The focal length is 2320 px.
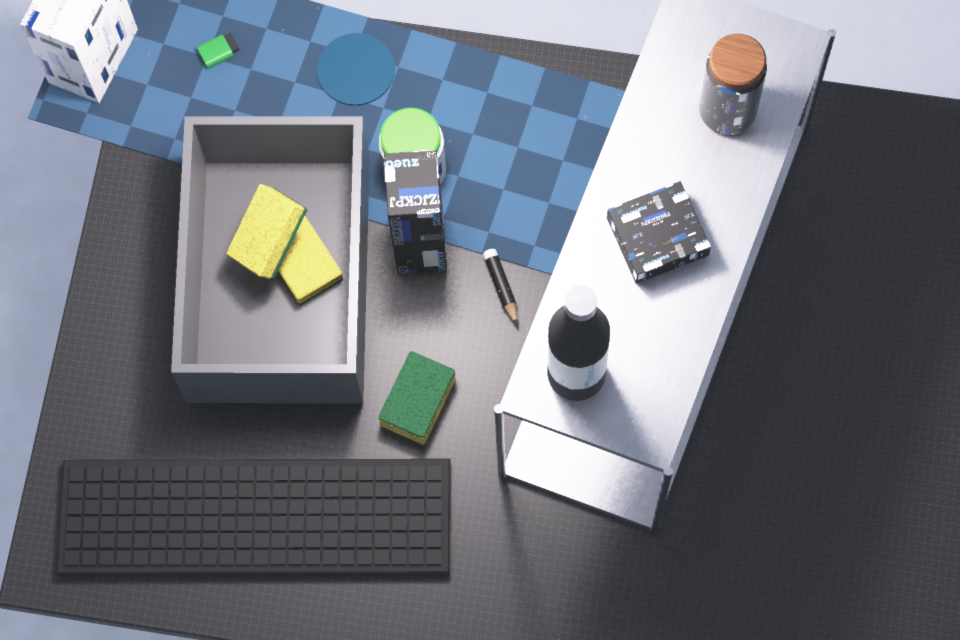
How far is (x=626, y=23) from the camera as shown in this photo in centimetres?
342.1

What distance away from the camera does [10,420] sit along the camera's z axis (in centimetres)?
325.3

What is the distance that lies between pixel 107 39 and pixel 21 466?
0.79 metres

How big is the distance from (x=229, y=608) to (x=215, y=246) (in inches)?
16.64

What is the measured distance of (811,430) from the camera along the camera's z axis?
8.550 ft

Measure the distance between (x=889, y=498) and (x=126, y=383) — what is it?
2.848 feet

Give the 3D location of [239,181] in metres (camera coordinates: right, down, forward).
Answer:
(-0.280, -0.161, 2.707)

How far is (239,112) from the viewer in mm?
2737

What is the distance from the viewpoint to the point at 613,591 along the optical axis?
2.55m

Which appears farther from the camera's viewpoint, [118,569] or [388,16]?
[388,16]

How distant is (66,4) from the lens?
8.547 feet

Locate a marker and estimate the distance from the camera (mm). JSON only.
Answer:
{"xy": [501, 283], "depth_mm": 2648}

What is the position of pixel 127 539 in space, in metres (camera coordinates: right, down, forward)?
(-0.390, 0.243, 2.567)

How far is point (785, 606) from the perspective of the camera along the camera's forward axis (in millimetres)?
2545

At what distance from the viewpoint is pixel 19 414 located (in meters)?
3.25

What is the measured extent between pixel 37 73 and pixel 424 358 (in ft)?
3.54

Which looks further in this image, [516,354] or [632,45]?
[632,45]

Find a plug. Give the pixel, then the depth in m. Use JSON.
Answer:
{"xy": [217, 50], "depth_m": 2.747}

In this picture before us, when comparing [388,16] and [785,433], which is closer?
[785,433]
